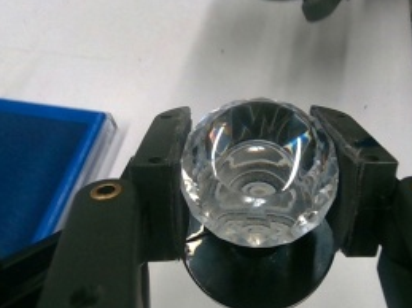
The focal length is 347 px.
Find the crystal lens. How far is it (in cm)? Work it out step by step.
Location: (258, 174)
Opposite edges: (260, 98), (260, 246)
Size in pixels = 246 - 98 = 148 px
True size ≈ 4.3 cm
Depth = focal length × true size / size in pixels = 347 × 4.3 / 148 = 10.1 cm
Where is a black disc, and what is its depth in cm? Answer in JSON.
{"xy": [260, 274], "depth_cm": 10.3}
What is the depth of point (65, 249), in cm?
6.0
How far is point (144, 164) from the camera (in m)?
0.08
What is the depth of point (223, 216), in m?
0.09
